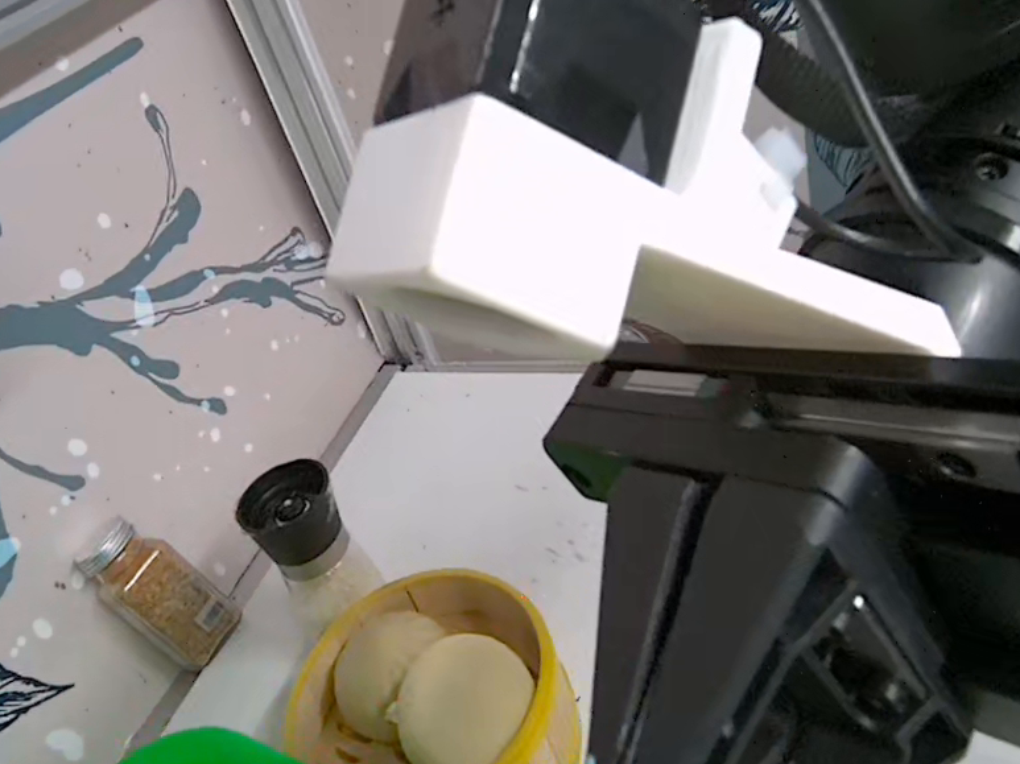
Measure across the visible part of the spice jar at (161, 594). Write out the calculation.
Actual size ≈ 11.1 cm
Edge pixels: (99, 544), (222, 643)
Size in pixels = √((222 - 99)² + (643 - 544)²) = 158 px
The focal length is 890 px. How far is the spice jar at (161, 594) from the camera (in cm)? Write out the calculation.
Depth = focal length · actual size / size in pixels = 890 · 11.1 / 158 = 62.5 cm
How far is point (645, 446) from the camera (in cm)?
16.1
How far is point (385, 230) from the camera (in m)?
0.105
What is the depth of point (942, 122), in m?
0.179
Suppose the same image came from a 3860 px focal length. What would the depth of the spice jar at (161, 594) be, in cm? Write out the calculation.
Depth = focal length · actual size / size in pixels = 3860 · 11.1 / 158 = 271.2 cm
